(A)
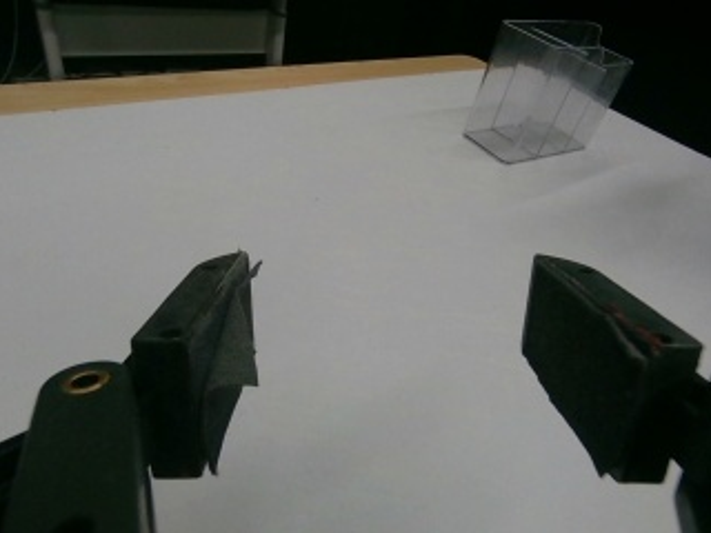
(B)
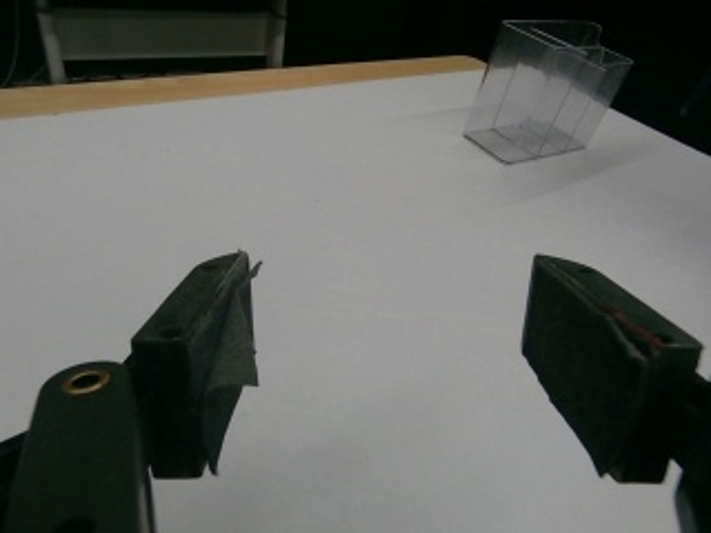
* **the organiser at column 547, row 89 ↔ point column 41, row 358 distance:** 0.39 metres
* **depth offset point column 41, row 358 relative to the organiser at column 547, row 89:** -0.19 metres
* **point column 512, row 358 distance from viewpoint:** 0.25 metres
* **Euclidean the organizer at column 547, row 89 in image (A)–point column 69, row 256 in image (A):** 0.36 metres
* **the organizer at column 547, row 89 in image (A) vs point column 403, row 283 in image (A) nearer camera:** Point column 403, row 283 in image (A)
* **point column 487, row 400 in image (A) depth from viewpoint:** 0.23 metres
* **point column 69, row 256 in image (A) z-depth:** 0.24 metres
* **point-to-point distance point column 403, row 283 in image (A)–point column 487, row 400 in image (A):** 0.08 metres
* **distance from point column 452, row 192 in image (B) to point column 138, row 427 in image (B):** 0.34 metres
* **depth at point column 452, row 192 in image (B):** 0.37 metres
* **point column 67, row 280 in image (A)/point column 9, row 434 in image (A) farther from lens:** Point column 67, row 280 in image (A)
